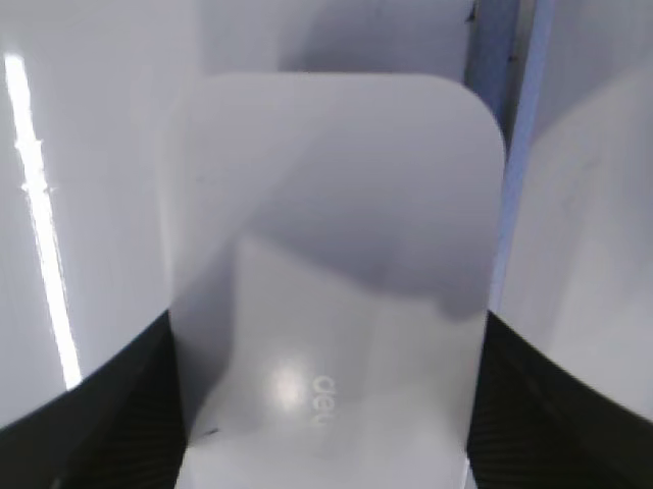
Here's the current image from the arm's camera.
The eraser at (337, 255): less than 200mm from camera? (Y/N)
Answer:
Y
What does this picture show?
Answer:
A pale, rounded rectangular object sits between two dark gripper fingers in front of a glossy, light-coloured surface.
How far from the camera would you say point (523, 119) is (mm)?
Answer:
129mm
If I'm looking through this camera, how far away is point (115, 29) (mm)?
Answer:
123mm
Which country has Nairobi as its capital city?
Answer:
Nairobi is the capital of Kenya.
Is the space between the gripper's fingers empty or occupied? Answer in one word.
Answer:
Occupied
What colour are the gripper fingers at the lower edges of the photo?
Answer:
Black or dark grey
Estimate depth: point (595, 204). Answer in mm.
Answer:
145mm
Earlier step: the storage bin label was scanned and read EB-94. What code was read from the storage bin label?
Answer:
EB-94
